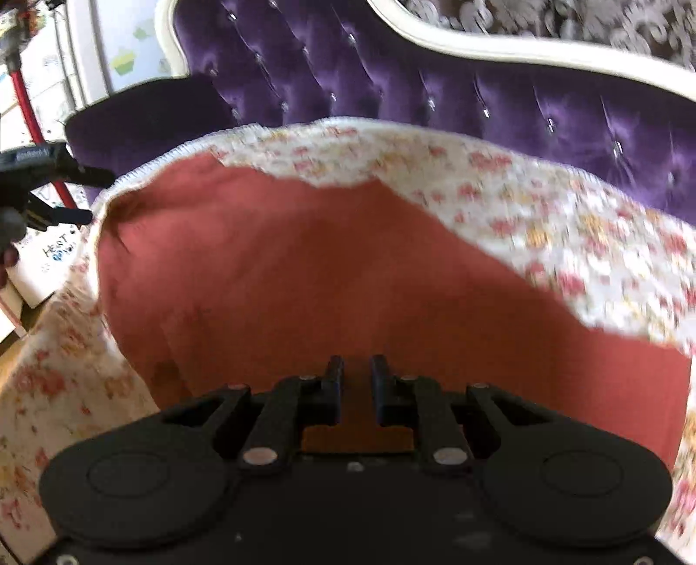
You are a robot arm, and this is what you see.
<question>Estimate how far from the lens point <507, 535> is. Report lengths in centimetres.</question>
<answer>About 3.5 centimetres.</answer>
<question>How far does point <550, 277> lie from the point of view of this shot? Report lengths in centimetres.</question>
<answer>It's about 19.8 centimetres away.</answer>
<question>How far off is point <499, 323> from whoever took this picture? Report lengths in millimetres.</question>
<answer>Close to 170 millimetres.</answer>
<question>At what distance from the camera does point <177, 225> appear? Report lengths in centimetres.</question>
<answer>The depth is 27.5 centimetres.</answer>
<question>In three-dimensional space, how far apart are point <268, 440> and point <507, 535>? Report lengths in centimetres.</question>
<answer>4.9 centimetres or so.</answer>
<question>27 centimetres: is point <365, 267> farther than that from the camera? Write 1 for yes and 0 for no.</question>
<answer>0</answer>
